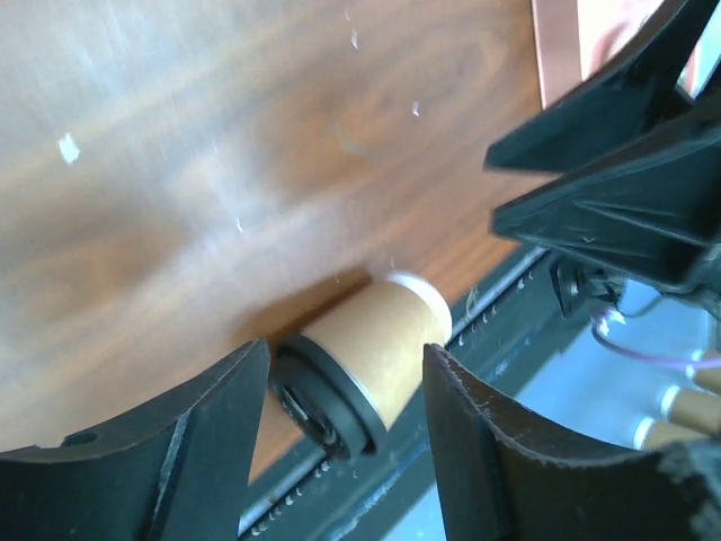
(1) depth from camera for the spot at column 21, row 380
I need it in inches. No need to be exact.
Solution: 8
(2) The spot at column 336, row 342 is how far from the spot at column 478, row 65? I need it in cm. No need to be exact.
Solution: 24
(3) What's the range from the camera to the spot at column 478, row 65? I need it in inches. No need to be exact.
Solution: 13
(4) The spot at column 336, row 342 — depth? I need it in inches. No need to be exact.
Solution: 10
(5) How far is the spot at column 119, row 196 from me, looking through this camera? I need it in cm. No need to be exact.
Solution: 22
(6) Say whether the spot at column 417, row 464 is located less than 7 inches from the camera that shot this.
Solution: No
